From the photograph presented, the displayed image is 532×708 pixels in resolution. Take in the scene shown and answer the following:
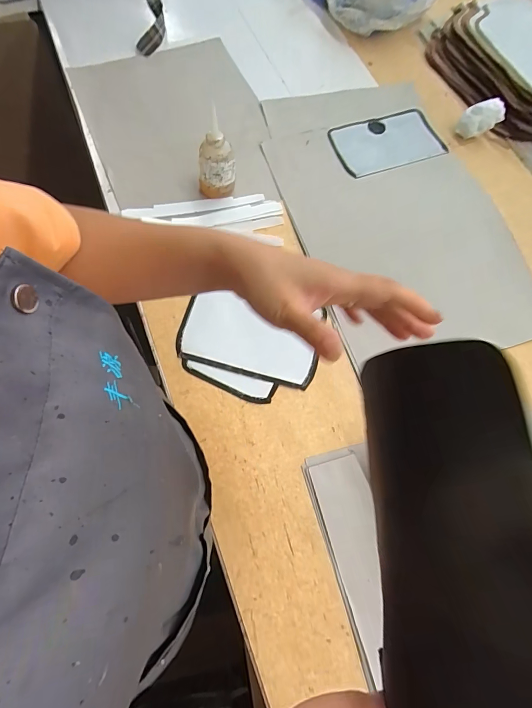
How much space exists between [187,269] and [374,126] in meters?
0.664

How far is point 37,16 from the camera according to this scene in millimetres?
792

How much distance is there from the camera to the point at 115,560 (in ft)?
0.631

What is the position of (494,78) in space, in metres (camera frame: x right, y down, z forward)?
(0.454, -0.550, 0.677)

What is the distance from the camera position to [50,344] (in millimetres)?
186

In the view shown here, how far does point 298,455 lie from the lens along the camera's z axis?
0.529 metres

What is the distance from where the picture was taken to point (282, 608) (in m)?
0.469

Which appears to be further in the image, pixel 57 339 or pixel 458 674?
pixel 458 674

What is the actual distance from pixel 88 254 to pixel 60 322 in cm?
9.6

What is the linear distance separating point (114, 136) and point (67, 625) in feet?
2.828

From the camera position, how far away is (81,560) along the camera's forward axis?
0.177 m

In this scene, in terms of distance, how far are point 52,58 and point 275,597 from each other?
1.261 metres

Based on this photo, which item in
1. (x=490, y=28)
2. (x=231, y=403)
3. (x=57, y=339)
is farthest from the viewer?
(x=490, y=28)

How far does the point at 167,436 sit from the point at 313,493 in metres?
0.329

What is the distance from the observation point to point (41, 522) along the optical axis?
160mm

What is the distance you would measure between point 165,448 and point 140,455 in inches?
1.00

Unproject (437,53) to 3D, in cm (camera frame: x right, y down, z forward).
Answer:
(37.6, -66.2, 74.0)

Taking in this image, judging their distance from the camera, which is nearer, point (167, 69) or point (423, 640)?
point (423, 640)

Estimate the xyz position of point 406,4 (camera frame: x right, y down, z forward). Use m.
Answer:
(0.294, -0.734, 0.697)

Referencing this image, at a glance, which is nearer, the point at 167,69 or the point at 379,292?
the point at 379,292

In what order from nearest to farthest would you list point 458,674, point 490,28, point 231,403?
point 458,674 < point 231,403 < point 490,28

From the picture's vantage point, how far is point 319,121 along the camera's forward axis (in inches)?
27.32

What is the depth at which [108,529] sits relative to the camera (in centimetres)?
19.2
